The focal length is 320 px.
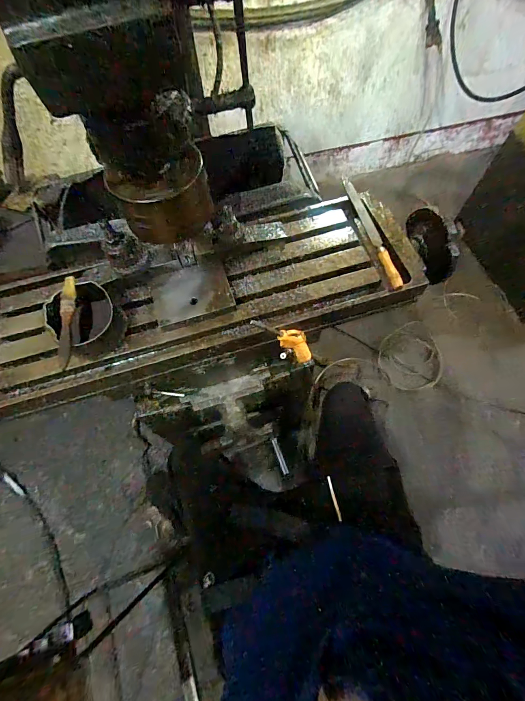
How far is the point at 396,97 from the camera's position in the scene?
1.564 m

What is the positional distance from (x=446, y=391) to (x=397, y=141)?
140.6 cm

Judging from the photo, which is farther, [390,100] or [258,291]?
[390,100]

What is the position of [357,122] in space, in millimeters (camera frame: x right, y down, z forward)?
(482, -1157, 1643)

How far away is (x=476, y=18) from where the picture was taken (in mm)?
1406

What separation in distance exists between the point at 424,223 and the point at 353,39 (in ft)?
3.944

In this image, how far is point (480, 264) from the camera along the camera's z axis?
1.188 metres

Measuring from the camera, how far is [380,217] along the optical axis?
2.046ft

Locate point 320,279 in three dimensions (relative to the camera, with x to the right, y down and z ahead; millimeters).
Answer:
(101, -125, 572)

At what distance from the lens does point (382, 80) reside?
1482 mm

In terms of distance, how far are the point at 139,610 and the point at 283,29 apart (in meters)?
2.123

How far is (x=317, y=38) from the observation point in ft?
4.242

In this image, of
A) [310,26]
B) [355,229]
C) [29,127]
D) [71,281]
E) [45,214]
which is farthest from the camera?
[29,127]

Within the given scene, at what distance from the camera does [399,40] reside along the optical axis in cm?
133.7

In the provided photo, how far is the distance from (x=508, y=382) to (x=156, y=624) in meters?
1.387

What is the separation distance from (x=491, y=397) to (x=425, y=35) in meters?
1.456

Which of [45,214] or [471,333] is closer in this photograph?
[45,214]

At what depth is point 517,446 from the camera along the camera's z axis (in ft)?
3.649

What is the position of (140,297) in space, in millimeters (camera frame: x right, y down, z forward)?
(-208, -90, 551)

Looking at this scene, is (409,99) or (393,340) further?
(409,99)

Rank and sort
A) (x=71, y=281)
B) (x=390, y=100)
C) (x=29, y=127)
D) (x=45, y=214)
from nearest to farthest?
1. (x=71, y=281)
2. (x=45, y=214)
3. (x=29, y=127)
4. (x=390, y=100)

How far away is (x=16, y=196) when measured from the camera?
1.321 m

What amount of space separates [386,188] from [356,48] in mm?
846
